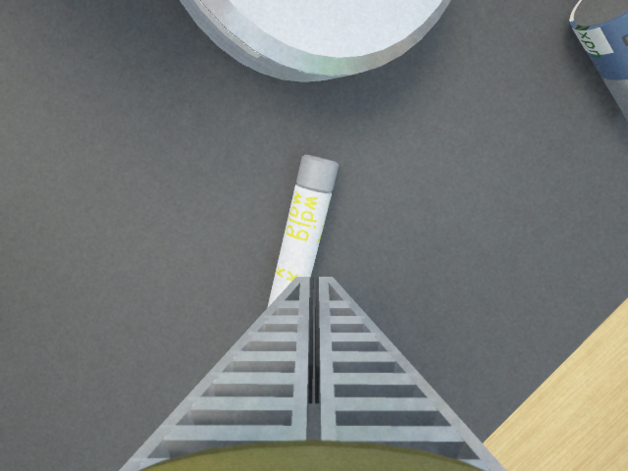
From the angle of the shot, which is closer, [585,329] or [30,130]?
[30,130]

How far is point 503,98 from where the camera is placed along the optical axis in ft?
0.523

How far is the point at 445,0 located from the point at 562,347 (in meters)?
0.212

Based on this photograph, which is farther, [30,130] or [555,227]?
[555,227]

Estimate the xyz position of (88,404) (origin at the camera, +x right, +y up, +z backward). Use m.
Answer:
(-0.084, -0.063, -0.141)

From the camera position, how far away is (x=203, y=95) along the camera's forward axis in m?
0.122

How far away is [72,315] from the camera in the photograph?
0.130 meters

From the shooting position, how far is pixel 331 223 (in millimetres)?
151

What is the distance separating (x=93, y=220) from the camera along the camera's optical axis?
123mm

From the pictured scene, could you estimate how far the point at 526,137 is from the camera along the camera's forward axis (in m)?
0.170

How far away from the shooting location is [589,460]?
0.913ft

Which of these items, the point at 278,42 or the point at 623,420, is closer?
the point at 278,42

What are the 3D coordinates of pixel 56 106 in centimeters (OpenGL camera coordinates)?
(-7.6, 3.8, -11.1)

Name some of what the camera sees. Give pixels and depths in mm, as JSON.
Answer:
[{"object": "marker", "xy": [304, 221], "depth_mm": 133}]

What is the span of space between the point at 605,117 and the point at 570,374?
6.14 inches

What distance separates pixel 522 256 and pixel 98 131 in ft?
0.632

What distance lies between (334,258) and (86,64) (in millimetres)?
106

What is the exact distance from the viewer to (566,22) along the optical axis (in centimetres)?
15.8
